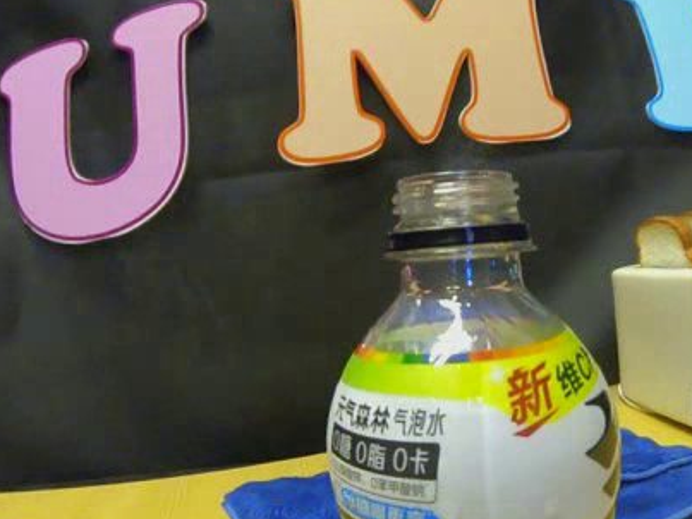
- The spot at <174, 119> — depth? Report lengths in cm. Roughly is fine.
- 59 cm
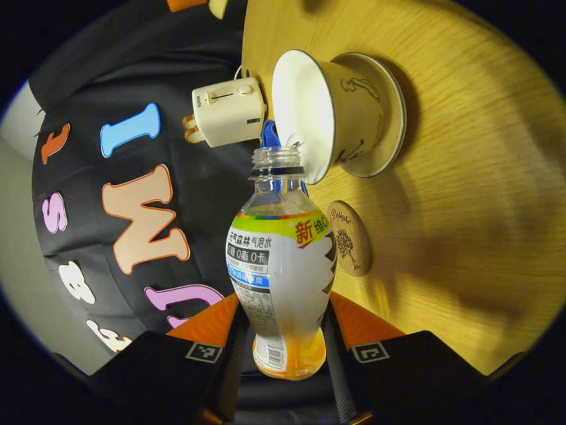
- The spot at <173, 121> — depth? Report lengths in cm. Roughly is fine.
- 63 cm
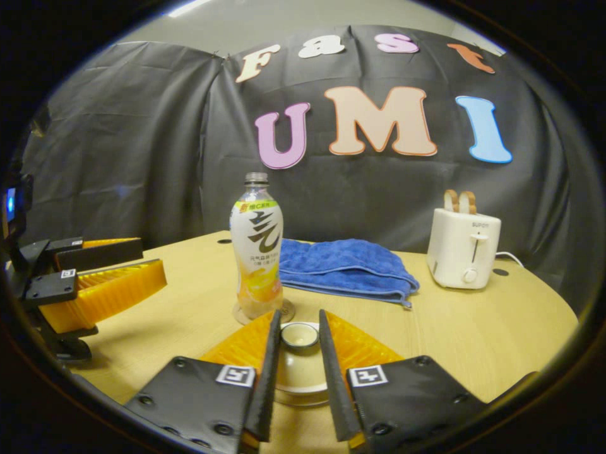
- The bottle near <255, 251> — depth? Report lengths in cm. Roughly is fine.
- 21 cm
